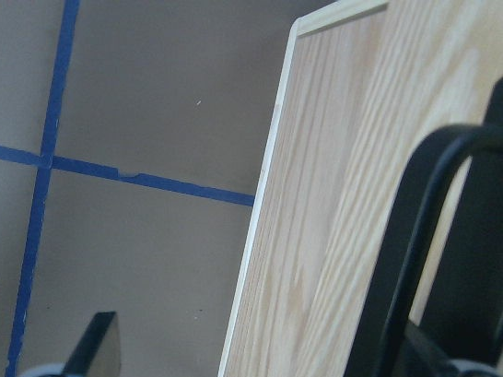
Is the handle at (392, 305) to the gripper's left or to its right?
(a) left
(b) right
(b) right
